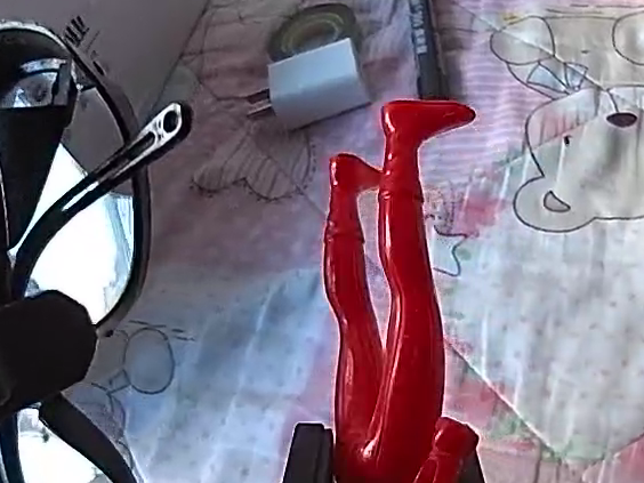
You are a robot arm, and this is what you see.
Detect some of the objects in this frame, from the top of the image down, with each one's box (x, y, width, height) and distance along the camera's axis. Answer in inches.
1. green tape roll: [267, 3, 93, 58]; 13.9 in
2. white power adapter: [248, 38, 122, 91]; 12.2 in

